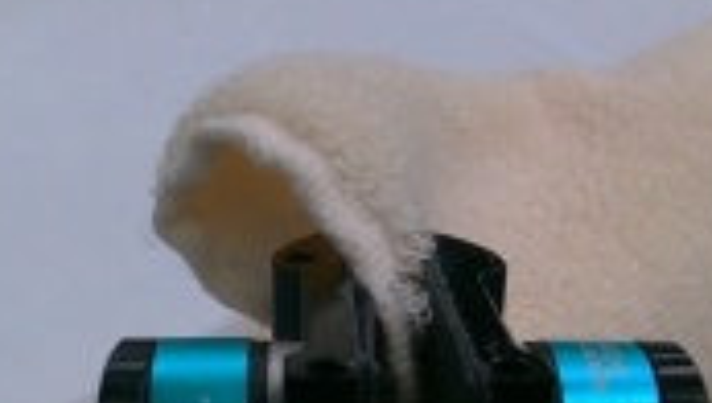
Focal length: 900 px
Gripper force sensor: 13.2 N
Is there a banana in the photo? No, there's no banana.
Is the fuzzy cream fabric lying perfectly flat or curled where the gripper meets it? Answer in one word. Curled
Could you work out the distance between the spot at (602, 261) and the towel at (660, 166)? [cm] 3.3
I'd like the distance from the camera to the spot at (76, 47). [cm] 29.8
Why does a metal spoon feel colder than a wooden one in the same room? Metal conducts heat away from your hand faster than wood does.
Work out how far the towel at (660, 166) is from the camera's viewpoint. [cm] 17.9
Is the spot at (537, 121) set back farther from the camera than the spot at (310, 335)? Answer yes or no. yes
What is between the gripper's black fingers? The edge of a cream, fuzzy cloth
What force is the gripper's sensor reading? The gripper's force sensor reads 13.2 N.
